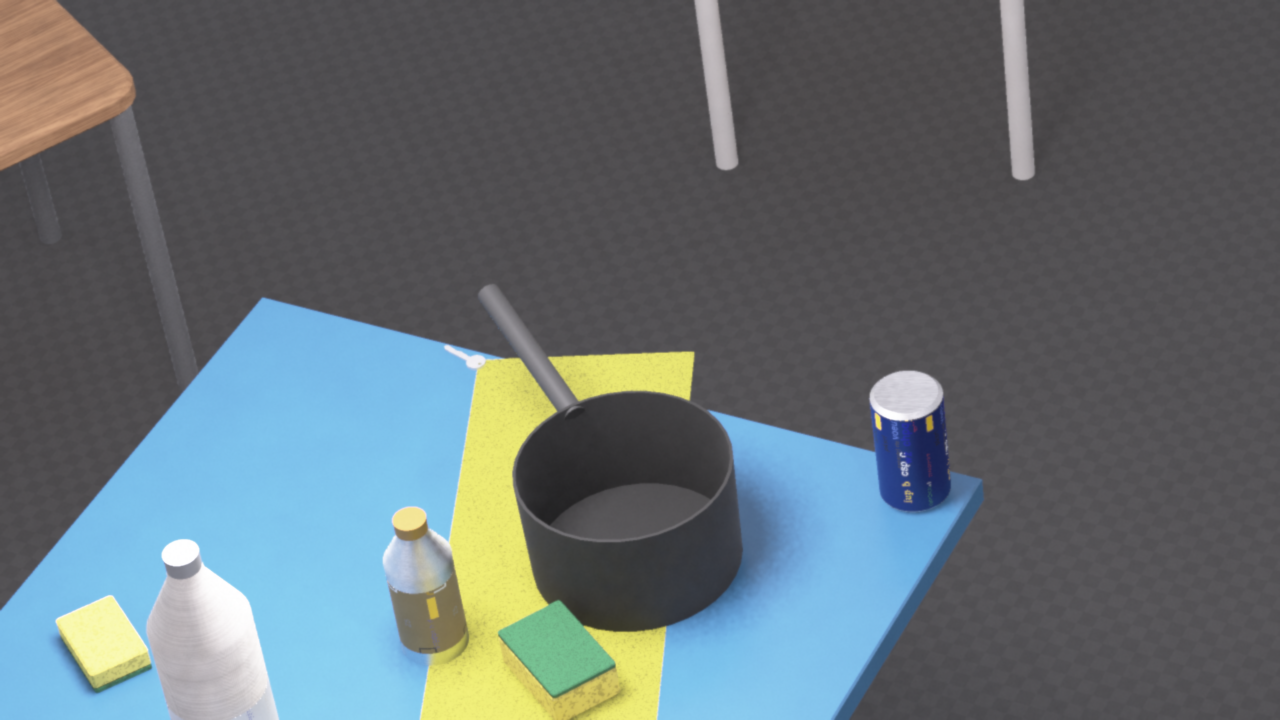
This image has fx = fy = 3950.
Could you tell me how long the can is in the real world, in feet?
=> 0.4 ft.
What's the minimum gripper opening that fits around the can, in feet?
=> 0.2 ft.
